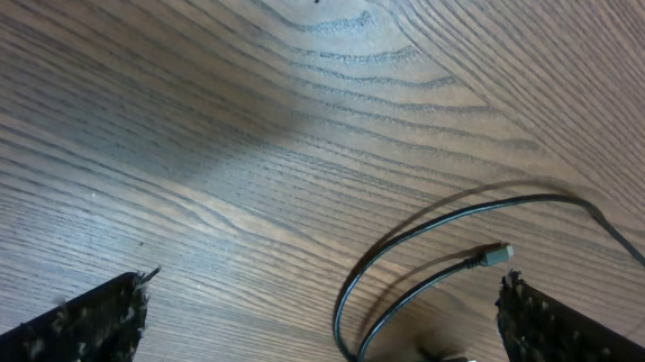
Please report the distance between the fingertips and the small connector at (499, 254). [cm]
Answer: Around 22.2 cm, I'd say.
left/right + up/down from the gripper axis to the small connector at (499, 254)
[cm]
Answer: The gripper should go 12.9 cm to the right and 10.7 cm down.
